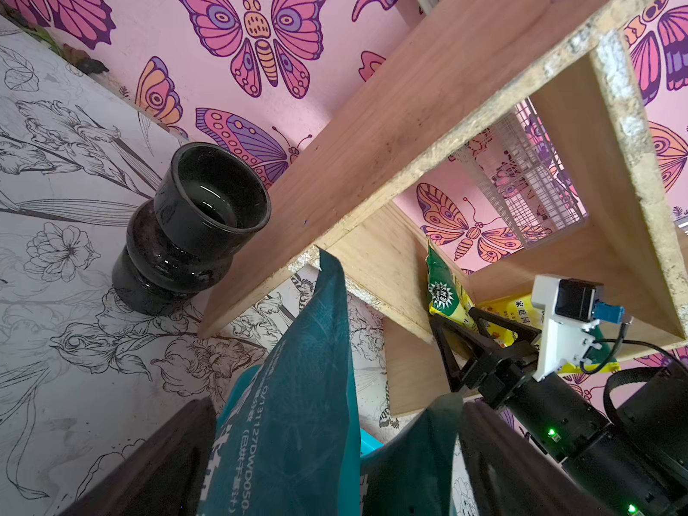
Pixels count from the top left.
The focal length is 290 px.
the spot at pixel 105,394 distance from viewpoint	270 mm
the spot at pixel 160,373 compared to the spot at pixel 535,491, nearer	the spot at pixel 535,491
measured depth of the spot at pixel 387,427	526 mm
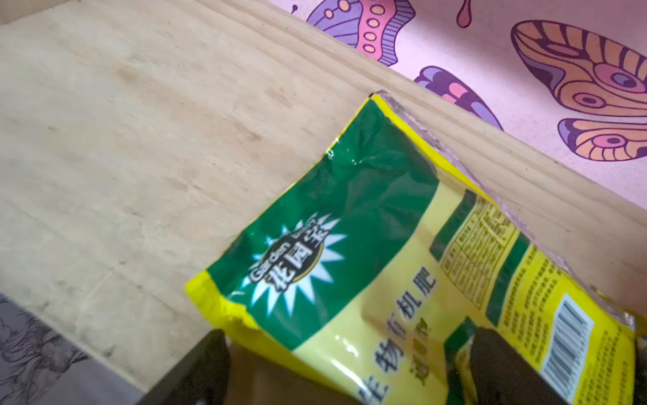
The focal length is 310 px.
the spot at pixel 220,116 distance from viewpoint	154 mm
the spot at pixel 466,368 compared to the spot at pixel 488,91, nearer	the spot at pixel 466,368
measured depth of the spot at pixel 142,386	101 mm
